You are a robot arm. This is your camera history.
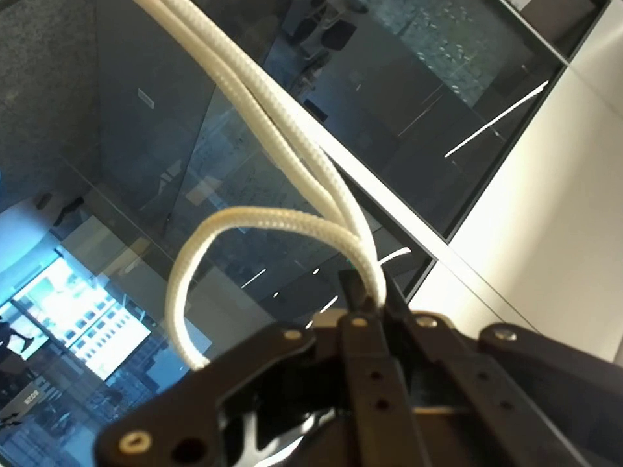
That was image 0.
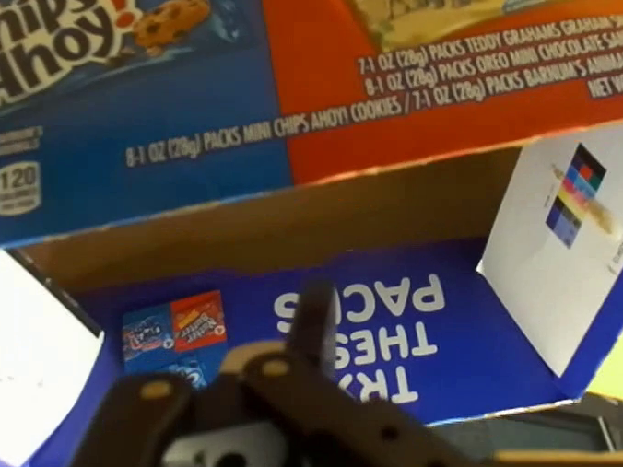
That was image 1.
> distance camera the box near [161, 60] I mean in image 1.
0.19 metres from the camera.
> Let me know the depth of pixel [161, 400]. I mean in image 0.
It's about 0.09 metres away.
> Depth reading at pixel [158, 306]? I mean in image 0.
4.71 metres from the camera.
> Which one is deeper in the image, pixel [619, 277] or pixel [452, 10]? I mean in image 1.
Pixel [619, 277] sits farther back.
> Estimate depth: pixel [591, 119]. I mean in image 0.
3.54 metres.
